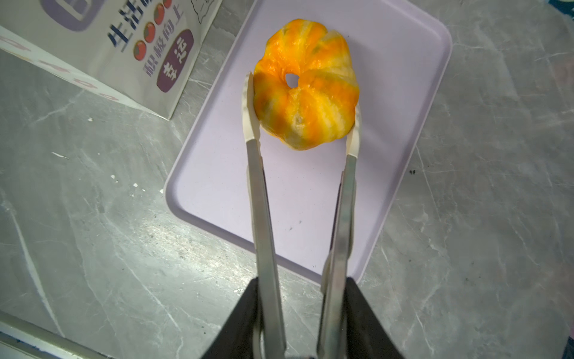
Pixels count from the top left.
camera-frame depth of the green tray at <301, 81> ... no green tray visible
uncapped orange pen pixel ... no uncapped orange pen in this image
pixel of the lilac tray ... <388, 93>
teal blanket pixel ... no teal blanket visible
